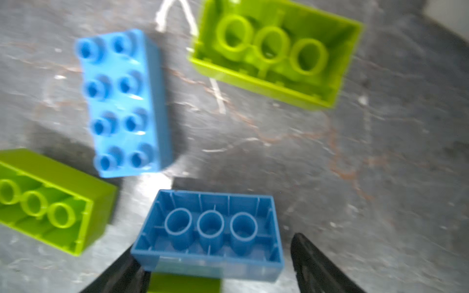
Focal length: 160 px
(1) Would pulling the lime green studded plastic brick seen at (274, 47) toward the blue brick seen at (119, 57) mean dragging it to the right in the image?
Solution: no
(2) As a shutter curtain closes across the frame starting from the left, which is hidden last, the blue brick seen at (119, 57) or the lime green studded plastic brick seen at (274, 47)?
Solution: the lime green studded plastic brick
